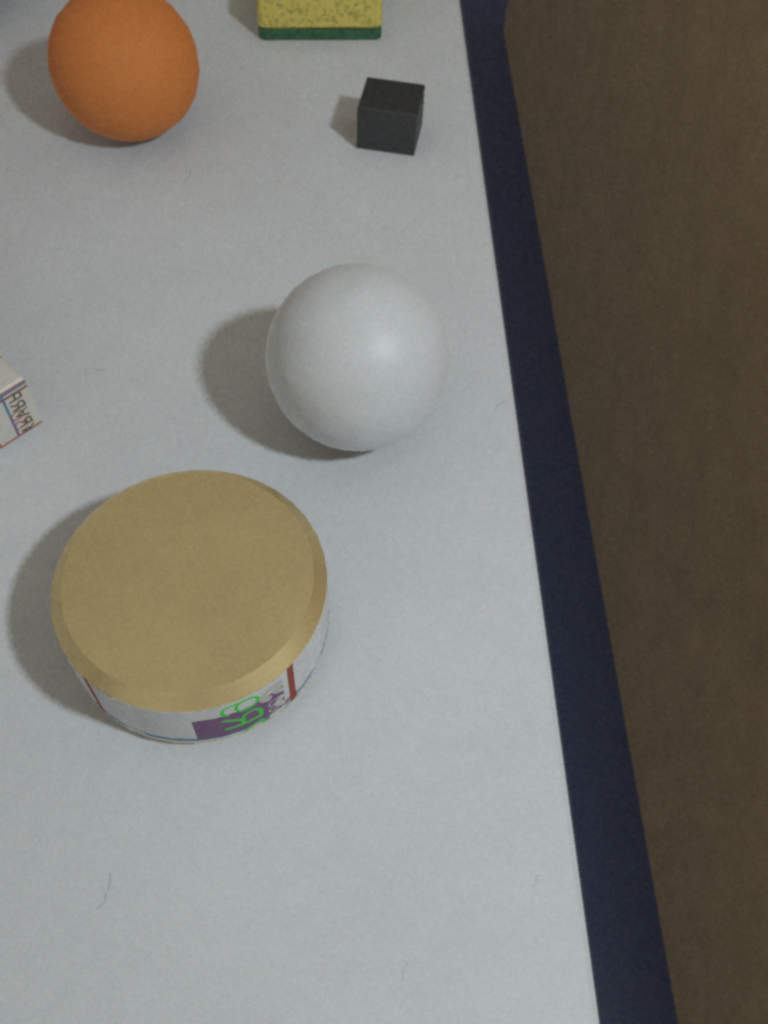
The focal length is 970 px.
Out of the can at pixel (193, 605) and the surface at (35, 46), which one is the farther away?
The surface at (35, 46).
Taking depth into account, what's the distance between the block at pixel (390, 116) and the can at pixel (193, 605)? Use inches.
10.6 inches.
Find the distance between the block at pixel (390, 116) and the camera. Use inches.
17.6 inches.
